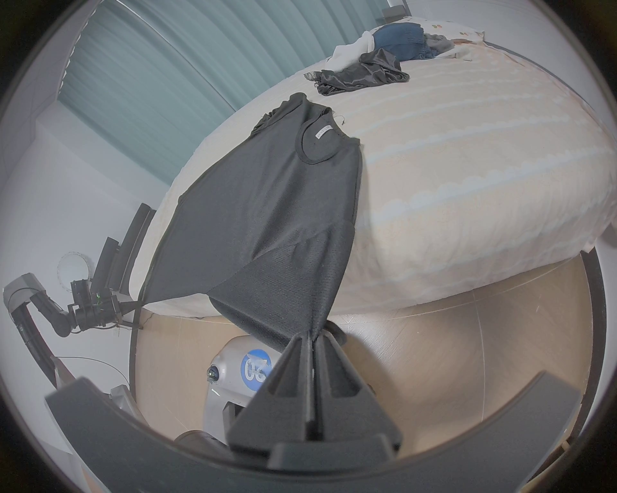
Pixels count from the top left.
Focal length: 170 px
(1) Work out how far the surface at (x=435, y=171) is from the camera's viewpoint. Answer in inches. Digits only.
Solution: 5.2
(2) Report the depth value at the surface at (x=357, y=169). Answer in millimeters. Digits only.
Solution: 171
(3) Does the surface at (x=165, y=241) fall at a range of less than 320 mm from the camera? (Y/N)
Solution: N
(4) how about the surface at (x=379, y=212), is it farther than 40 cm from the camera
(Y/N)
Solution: N
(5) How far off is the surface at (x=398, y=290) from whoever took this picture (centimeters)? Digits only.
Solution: 18.0
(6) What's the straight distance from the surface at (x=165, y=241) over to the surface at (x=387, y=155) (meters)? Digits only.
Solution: 0.590
